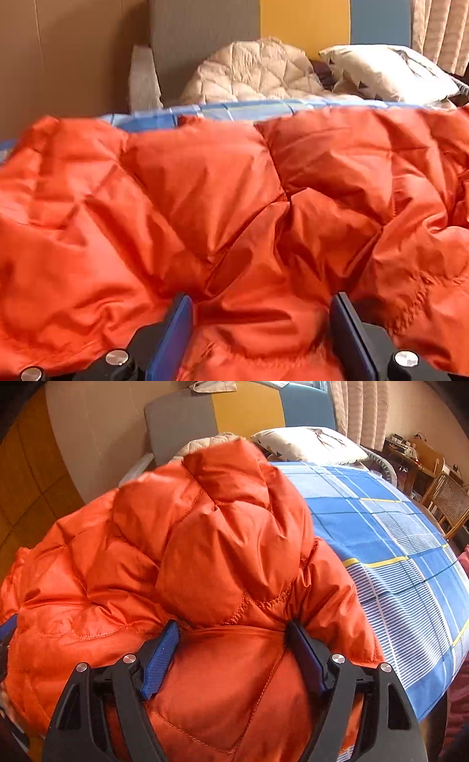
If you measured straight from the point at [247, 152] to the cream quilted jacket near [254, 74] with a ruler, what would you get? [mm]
755 mm
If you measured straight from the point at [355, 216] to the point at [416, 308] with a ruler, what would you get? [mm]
42 mm
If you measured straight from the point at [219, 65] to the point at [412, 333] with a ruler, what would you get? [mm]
821 mm
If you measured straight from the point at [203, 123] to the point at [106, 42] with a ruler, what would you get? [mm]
1249 mm
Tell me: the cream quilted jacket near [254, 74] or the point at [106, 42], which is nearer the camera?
the cream quilted jacket near [254, 74]
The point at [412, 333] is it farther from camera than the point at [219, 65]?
no
